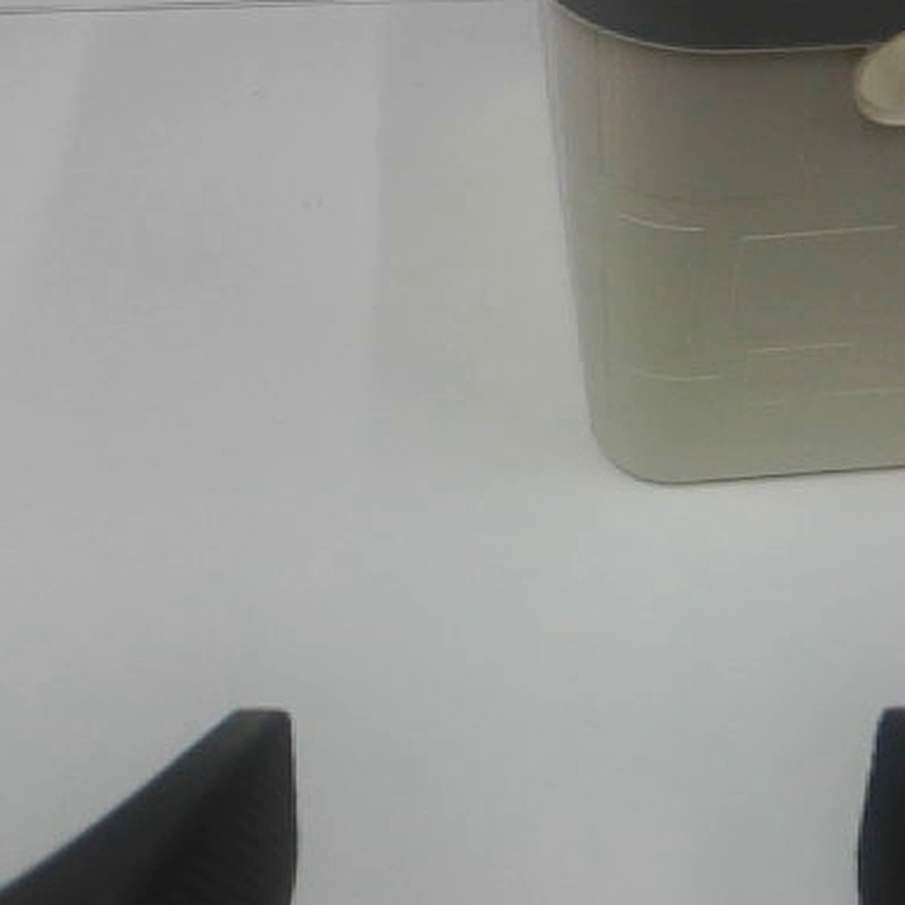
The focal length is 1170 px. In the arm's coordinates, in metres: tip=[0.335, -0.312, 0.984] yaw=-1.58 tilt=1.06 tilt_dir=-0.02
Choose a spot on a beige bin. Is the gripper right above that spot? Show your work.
Beige bin: pixel (896, 250)
Going straight down, the gripper lands: below the image
Gap right in the image ≈ 0.101 m
Gap up in the image ≈ 0.228 m
Image right, in the arm's axes = (cos(yaw), sin(yaw)) = (cos(-1.58), sin(-1.58)) = (-0.009, -1.000)
Image up, in the arm's axes = (-sin(yaw), cos(yaw)) = (1.000, -0.009)
Move = gap right × image right + gap up × image up = 0.101 × (-0.009, -1.000) + 0.228 × (1.000, -0.009) = (0.227, -0.103) m
Goal = tip + move = (0.335, -0.312) + (0.227, -0.103) = (0.562, -0.415) m
Length of the move = √(0.227² + (-0.103)²) = 0.249 m
Lined up (within 0.02 m)? 0.249 ≥ 0.02, so no
